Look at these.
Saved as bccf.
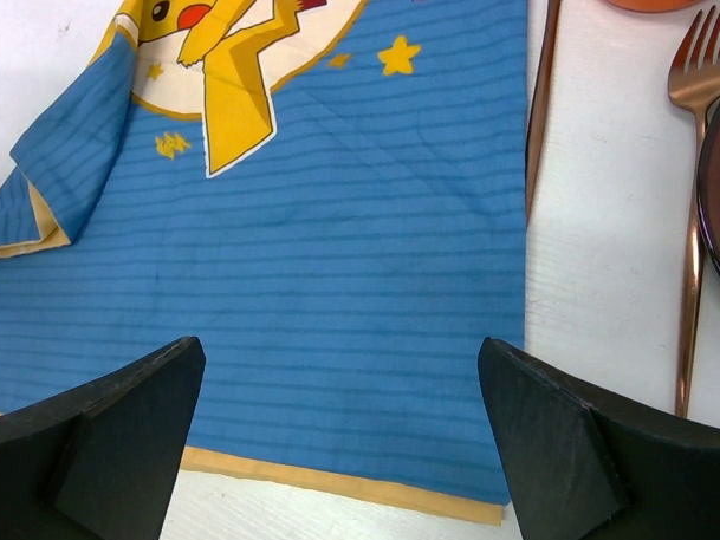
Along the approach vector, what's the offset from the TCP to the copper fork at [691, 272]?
Around 7.2 cm.
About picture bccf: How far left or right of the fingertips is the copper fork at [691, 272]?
17.4 cm right.
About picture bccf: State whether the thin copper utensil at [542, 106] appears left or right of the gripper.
Right.
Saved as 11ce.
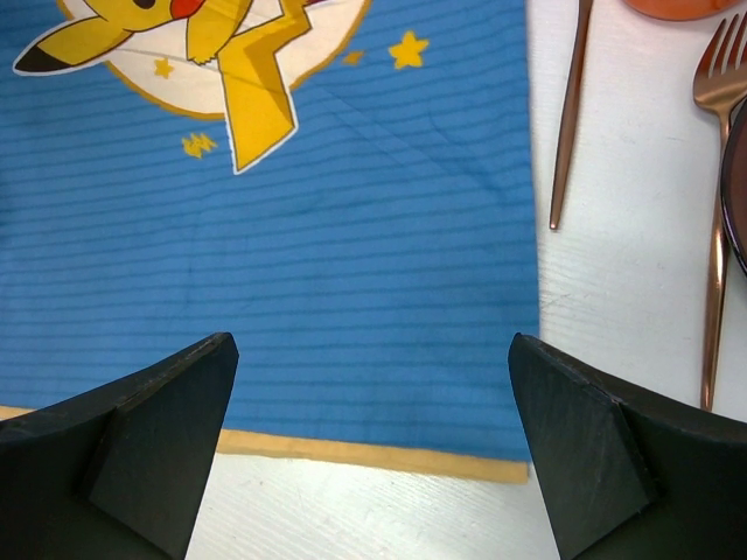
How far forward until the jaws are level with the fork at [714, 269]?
Around 7.6 cm.
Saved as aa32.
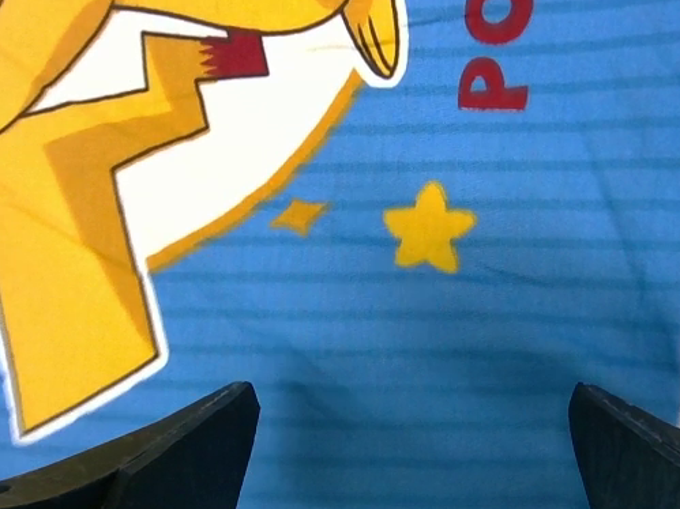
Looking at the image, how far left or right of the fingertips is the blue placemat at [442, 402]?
1.0 cm right.
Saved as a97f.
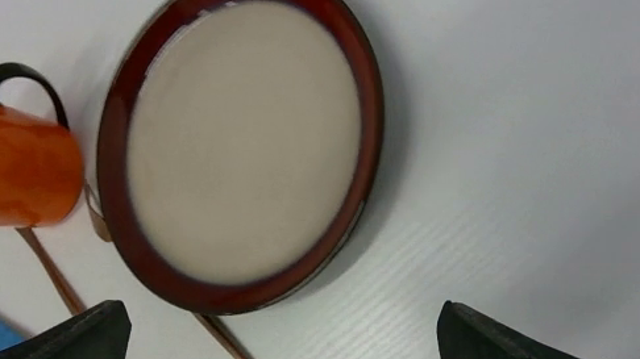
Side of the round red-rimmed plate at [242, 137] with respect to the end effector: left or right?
Left.
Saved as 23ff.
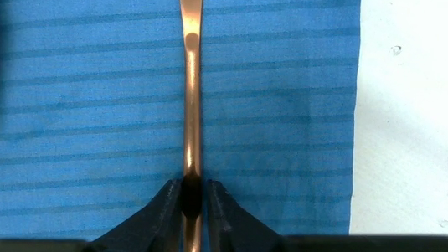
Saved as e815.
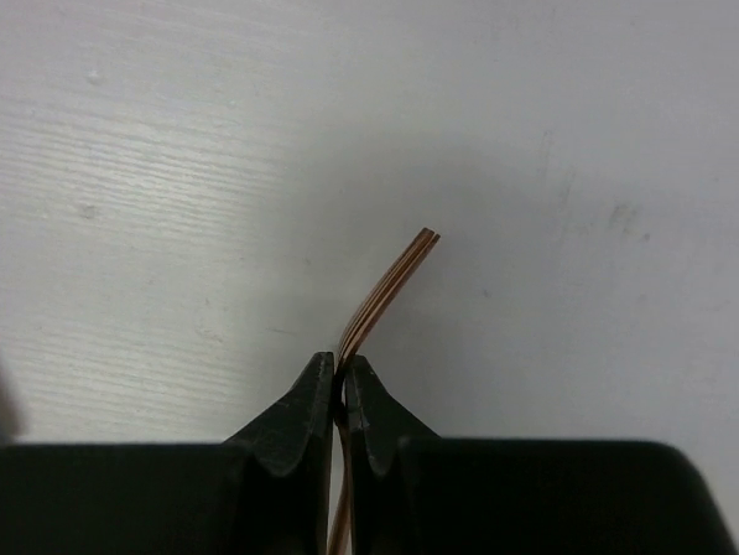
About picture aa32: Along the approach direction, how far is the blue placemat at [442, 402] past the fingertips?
Around 1.1 cm.
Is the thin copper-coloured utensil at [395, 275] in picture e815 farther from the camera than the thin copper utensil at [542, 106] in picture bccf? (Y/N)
N.
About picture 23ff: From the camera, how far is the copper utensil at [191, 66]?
Around 13.8 cm.
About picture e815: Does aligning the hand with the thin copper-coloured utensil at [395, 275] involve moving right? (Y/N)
Y.
